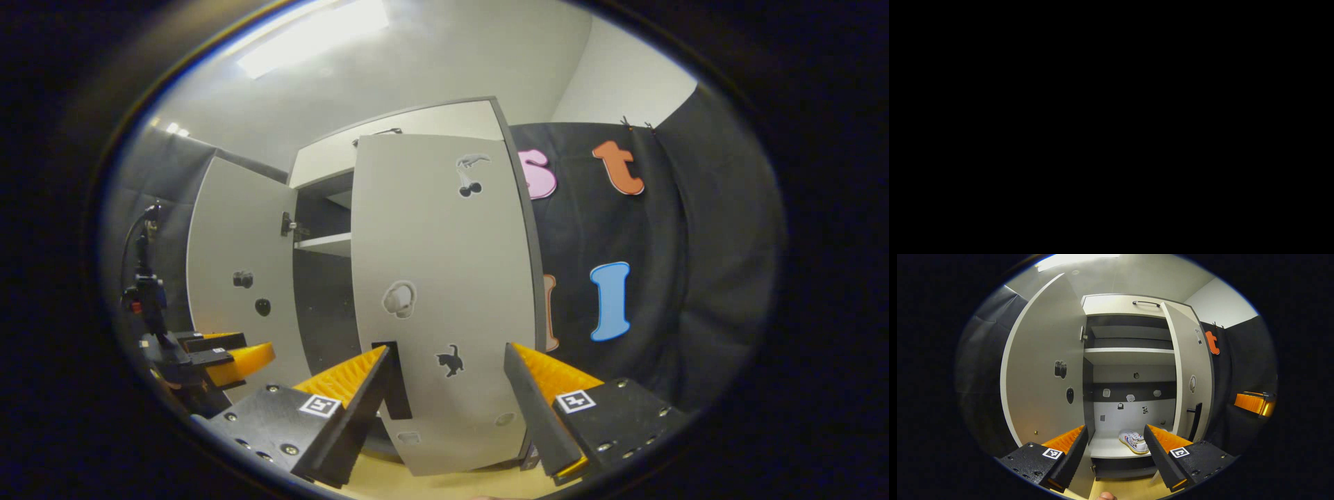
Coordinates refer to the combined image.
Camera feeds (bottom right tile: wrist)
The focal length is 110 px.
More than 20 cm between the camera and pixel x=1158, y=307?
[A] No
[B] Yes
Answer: B
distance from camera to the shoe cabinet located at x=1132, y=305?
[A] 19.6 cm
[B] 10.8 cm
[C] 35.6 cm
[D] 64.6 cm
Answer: C
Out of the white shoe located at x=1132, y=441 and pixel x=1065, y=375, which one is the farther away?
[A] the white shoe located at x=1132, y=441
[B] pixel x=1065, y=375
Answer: A
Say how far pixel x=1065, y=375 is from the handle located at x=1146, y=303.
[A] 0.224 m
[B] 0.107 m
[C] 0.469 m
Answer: C
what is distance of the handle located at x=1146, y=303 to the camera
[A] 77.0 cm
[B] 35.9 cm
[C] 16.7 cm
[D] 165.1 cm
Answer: B
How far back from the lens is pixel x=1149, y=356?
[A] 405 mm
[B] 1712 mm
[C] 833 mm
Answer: A
